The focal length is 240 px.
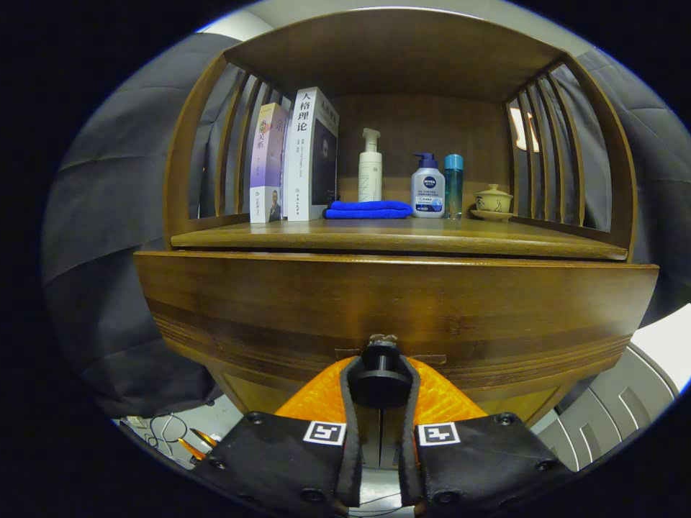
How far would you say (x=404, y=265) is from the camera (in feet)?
0.442

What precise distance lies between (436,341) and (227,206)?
37.5 centimetres

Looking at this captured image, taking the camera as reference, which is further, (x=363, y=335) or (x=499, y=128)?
(x=499, y=128)

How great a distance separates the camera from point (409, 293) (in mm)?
139

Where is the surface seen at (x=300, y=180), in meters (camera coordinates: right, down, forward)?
(-0.070, -0.131, 0.328)

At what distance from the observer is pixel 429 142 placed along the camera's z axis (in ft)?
1.449

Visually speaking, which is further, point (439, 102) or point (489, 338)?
point (439, 102)

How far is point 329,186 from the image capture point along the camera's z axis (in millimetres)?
427

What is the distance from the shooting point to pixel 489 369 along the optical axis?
0.455 feet

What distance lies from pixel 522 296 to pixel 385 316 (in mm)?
95

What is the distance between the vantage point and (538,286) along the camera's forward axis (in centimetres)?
11.7

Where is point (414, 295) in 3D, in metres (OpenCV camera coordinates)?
(0.042, 0.026, 0.139)

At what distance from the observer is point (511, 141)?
37.1 cm

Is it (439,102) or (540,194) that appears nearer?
(540,194)

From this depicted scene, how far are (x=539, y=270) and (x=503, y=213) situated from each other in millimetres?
307

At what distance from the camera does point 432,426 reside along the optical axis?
6.2 centimetres

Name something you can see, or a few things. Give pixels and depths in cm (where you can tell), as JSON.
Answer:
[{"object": "teal bottle", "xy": [453, 183], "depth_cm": 36.9}, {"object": "wooden countertop", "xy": [395, 237]}, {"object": "folded blue cloth", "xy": [368, 209], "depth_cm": 35.8}, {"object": "white pump bottle", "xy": [370, 169], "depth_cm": 39.4}, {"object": "dark round knob", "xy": [381, 377], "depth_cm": 10.9}, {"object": "lidded tea bowl", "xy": [493, 201], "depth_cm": 35.7}]

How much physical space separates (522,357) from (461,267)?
0.108 m
